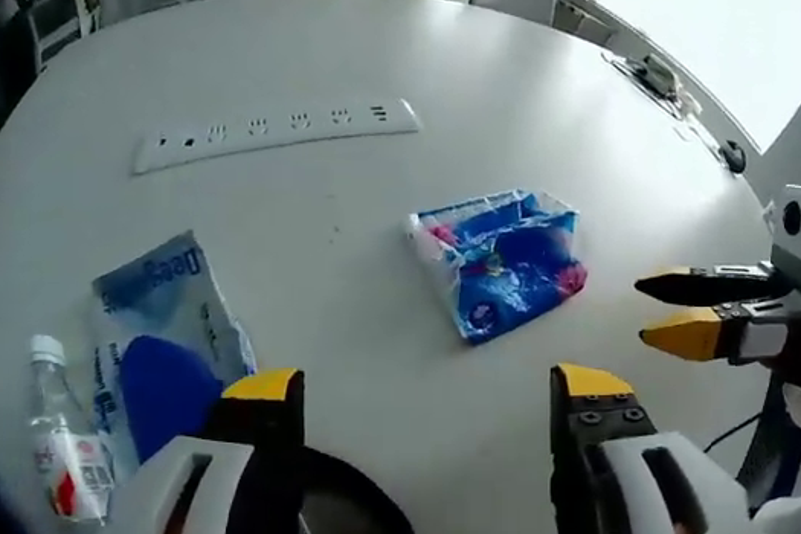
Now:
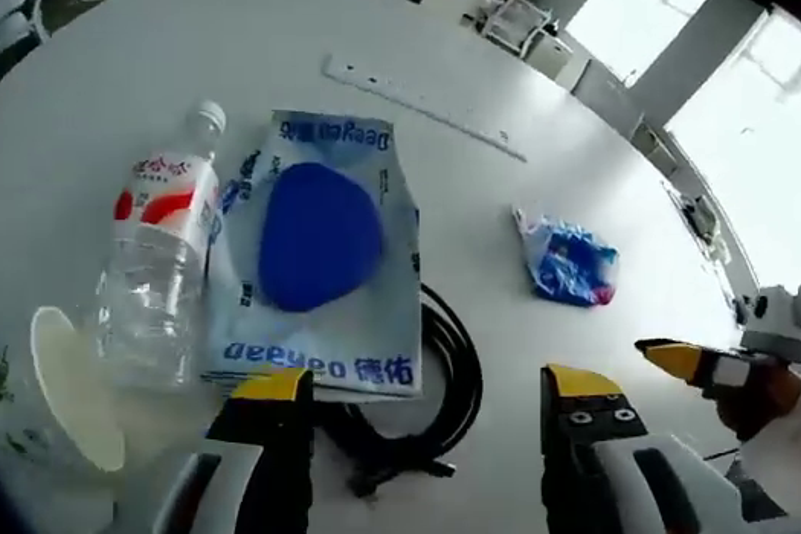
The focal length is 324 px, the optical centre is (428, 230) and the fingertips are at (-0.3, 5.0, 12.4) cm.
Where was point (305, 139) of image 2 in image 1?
[125, 306]
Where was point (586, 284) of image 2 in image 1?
[543, 274]
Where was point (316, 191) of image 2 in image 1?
[152, 378]
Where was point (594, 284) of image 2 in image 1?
[555, 268]
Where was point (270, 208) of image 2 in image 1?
[128, 410]
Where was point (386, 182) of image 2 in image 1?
[210, 324]
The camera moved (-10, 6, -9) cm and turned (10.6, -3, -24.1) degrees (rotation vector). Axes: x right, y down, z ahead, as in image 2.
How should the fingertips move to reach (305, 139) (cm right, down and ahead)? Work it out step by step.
Same point in image 1: (125, 306)
Lens distortion: too large to triangulate
Estimated depth: about 23.1 cm
Right of the camera: about -9.5 cm
Down from the camera: about -7.0 cm
From the fingertips = (right, down, depth) - fingertips = (-9.5, -7.0, 23.1) - (-0.3, 5.0, 12.4) = (-9.2, -12.0, 10.7) cm
Would closing now pinch that exact spot? no
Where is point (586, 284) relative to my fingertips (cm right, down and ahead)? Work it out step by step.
Same point in image 1: (543, 274)
Lens distortion: noticeable, but triangulation still works here
Corrected for the turn = (543, 274) rotated by (-10.6, 3, 24.1) degrees = (526, 388)
Parallax in y = 388 - 284 = 104 px
Pixels from centre = 388 - 230 = 158 px
Depth = (focal length * move down - pixels from centre * move ahead) / parallax = (324 * 6 - 158 * (-9)) / 104 = (1944 - (-1422)) / 104 = 3366 / 104 = 32.4 cm
Right of the camera: about 17.6 cm
Down from the camera: about 6.0 cm
From the fingertips = (right, down, depth) - fingertips = (17.6, 6.0, 32.4) - (-0.3, 5.0, 12.4) = (17.9, 1.0, 20.0) cm
Would closing now pinch that exact spot? no
